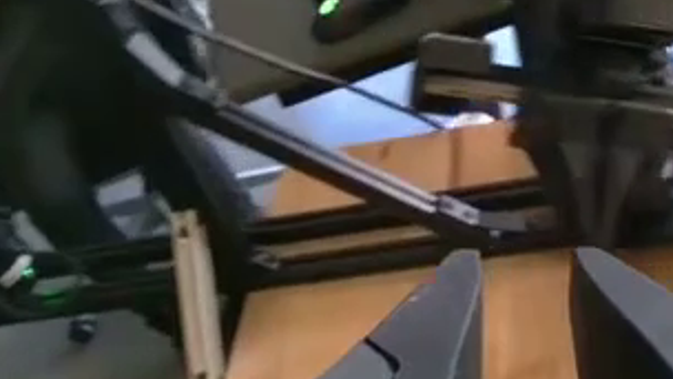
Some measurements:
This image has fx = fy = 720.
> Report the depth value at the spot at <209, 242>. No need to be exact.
Approx. 0.63 m.
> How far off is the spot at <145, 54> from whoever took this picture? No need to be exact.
Approx. 0.52 m.
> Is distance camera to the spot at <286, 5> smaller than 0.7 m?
Nope.
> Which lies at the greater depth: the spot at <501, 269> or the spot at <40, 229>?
The spot at <40, 229>.
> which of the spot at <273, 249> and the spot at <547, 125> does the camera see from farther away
The spot at <273, 249>.
